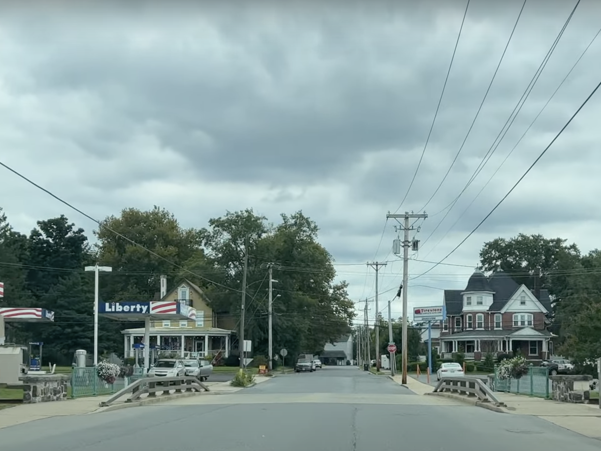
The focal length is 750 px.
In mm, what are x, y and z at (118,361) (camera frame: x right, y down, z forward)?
(-12741, 9487, 53021)

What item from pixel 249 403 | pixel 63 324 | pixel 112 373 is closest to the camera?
pixel 249 403

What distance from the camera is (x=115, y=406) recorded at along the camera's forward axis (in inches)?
956

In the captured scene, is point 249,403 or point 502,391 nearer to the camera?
point 249,403

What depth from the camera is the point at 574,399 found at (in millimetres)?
25644

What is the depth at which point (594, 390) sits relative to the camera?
3050cm

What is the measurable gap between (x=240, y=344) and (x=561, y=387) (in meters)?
38.4

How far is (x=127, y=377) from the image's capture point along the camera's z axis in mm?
34668

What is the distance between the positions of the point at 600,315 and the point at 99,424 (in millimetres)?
18336

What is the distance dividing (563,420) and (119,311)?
31.4 metres

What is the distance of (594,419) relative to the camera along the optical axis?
19.9 meters

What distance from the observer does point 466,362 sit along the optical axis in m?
76.3

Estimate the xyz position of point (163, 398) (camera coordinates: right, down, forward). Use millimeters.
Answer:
(-5215, 6608, 28875)

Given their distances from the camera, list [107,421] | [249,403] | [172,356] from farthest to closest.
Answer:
[172,356] > [249,403] > [107,421]

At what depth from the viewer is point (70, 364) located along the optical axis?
80.2 meters

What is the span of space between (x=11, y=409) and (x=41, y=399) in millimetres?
2761

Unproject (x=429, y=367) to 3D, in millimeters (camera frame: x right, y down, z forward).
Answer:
(9585, 10539, 55584)

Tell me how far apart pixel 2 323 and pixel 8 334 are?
5276 centimetres

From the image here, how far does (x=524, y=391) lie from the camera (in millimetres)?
31940

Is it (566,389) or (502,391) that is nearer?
(566,389)

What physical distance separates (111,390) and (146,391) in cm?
494

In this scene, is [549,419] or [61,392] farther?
[61,392]

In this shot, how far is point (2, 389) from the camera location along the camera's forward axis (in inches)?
1233
